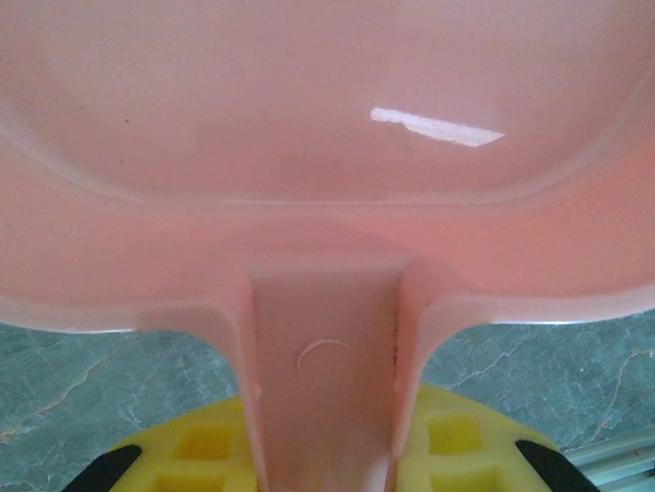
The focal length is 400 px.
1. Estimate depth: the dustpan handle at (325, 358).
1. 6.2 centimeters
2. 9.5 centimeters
1. 6.2 centimeters
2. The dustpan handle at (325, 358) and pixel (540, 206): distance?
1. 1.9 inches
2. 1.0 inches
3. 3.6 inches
1. 1.9 inches
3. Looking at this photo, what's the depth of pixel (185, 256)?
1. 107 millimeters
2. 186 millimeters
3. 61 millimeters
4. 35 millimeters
3. 61 millimeters
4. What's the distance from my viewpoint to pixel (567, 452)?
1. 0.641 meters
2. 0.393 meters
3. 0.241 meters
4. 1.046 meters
2. 0.393 meters
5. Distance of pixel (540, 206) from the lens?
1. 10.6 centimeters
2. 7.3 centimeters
2. 7.3 centimeters
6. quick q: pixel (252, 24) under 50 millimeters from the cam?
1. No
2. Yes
1. No
